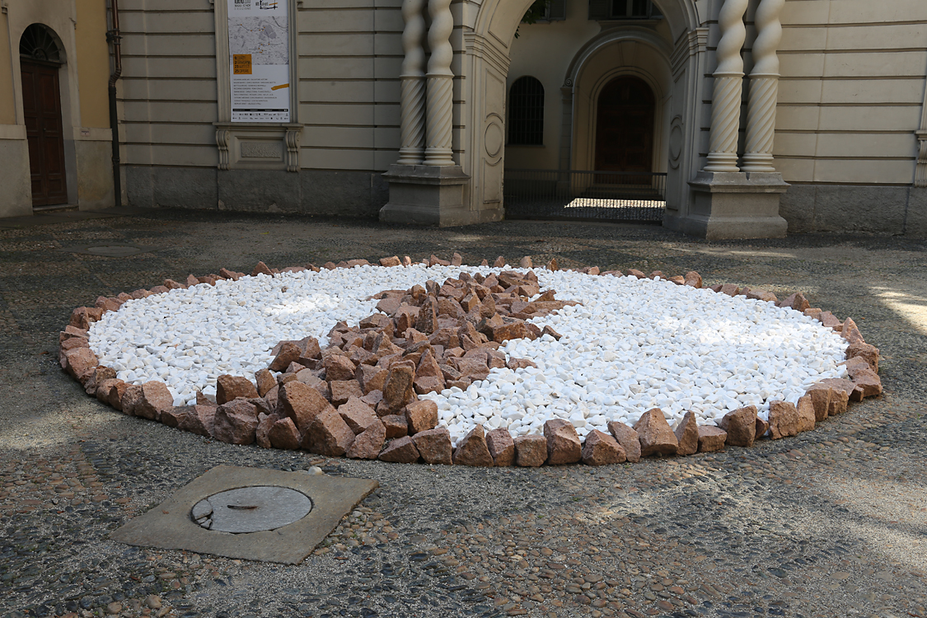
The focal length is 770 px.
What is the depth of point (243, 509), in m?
2.410
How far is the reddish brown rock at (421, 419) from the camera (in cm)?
307.2
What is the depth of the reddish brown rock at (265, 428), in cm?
303.7
